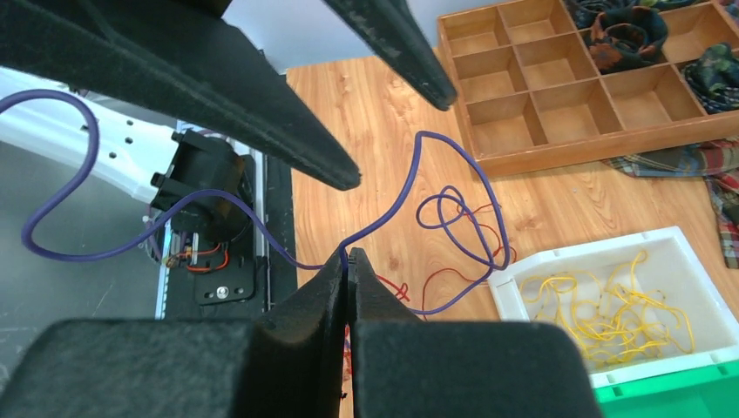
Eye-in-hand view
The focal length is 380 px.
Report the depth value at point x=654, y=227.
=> 17.4 in
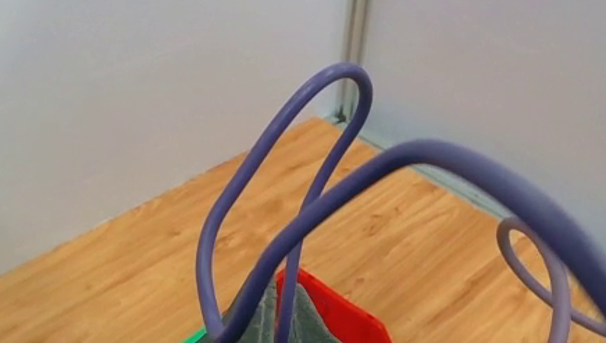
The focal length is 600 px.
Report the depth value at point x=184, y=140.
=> 36.8 in
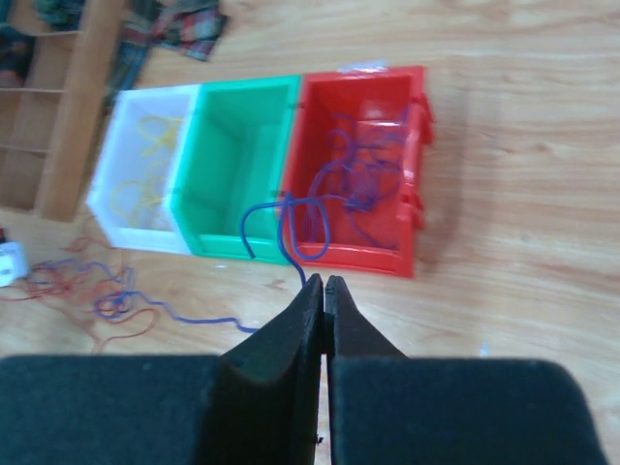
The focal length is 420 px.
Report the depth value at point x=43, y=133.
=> 25.2 in
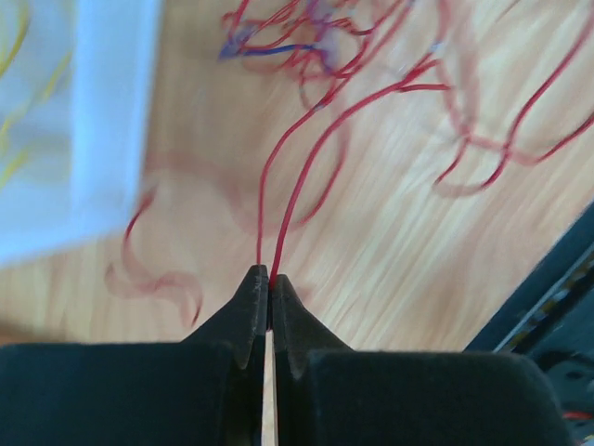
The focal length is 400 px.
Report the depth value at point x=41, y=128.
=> 7.0 in
